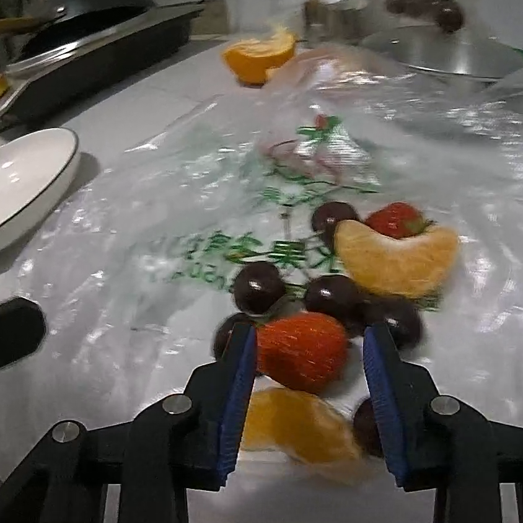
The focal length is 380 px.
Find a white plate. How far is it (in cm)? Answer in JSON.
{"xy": [23, 178], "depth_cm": 30.2}
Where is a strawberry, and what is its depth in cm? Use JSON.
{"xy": [302, 351], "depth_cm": 14.1}
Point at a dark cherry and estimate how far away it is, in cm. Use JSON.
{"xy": [258, 287], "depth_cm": 17.6}
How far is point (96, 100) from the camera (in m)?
0.46
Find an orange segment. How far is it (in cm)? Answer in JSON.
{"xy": [413, 267], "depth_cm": 17.6}
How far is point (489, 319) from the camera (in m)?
0.17
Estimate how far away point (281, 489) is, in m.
0.12
